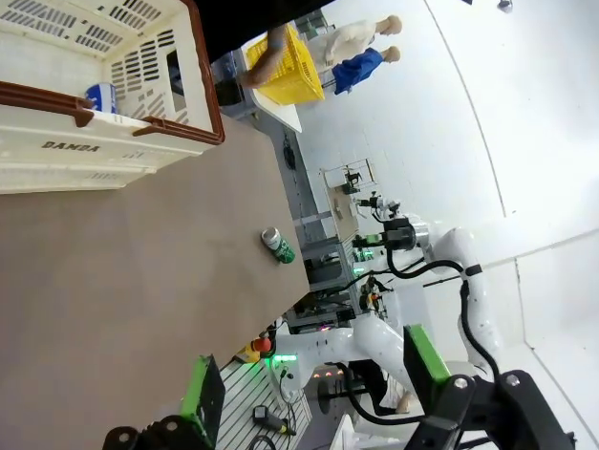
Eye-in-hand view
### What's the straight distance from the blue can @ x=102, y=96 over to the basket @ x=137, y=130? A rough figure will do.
0.2 m

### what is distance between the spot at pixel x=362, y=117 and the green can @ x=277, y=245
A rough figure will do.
3.6 m

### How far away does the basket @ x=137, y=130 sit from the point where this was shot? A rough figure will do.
0.3 m

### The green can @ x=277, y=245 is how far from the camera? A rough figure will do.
1.0 m

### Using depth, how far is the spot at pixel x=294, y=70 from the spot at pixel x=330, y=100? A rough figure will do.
3.4 m

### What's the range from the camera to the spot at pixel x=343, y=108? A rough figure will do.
4.3 m

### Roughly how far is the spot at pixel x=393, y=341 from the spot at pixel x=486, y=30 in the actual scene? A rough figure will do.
4.4 m

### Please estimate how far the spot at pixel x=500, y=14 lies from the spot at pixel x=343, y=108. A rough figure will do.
2.6 m

